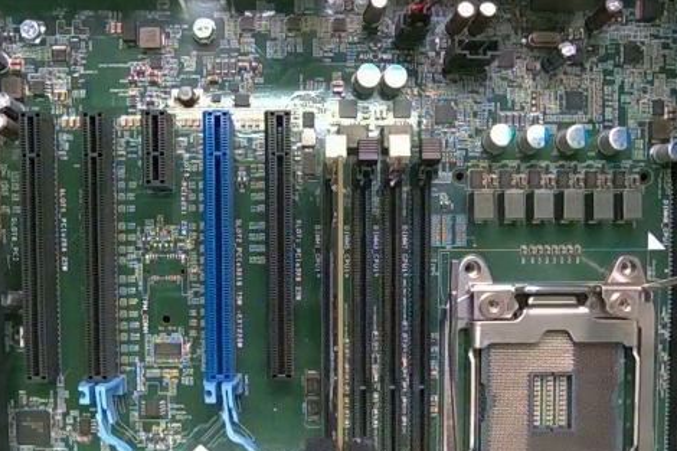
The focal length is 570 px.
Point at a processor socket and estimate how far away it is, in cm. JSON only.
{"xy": [548, 396], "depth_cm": 20.0}
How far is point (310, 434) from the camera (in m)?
0.201
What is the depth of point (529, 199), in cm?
19.7
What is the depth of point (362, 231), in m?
0.198
